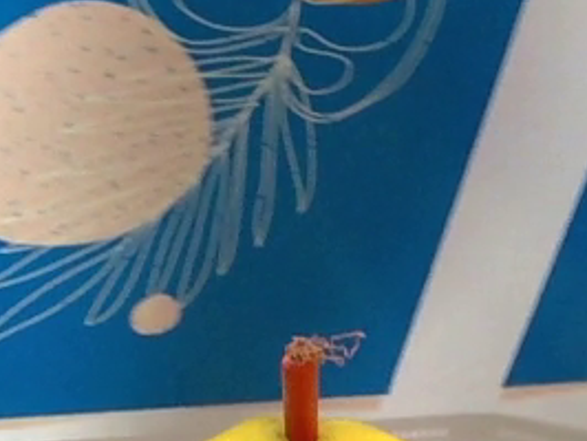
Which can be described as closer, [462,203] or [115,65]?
[115,65]

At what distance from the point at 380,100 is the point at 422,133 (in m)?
0.049

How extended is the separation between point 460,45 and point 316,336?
0.844 ft

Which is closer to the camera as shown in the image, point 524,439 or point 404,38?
point 404,38

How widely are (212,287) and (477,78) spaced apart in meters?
0.250

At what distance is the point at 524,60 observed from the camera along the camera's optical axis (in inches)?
25.56

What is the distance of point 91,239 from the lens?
1.924ft

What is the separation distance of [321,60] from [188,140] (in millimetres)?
104

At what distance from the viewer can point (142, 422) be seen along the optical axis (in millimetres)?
683

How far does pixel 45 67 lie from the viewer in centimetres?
51.5

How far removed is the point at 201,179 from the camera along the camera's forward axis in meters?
0.596

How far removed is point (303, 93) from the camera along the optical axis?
0.592m

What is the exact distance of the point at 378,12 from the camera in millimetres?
582

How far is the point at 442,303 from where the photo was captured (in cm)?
74.4

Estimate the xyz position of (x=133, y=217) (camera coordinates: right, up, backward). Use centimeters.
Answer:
(-10.8, 0.3, -59.0)

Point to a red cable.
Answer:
[303,391]

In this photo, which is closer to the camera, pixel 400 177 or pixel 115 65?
pixel 115 65

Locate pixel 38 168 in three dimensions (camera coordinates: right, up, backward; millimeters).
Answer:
(-161, 33, -546)
